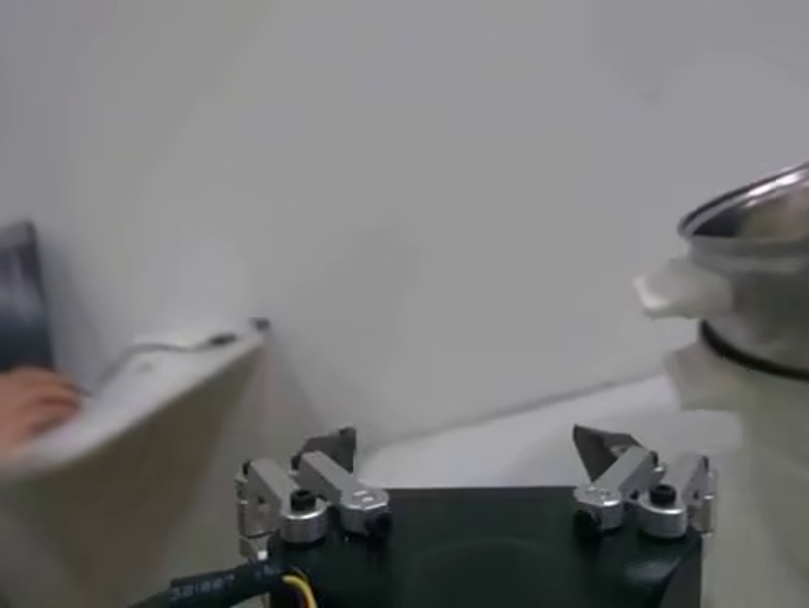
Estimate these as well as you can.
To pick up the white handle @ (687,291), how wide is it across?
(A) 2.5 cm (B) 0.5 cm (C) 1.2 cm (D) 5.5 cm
(D)
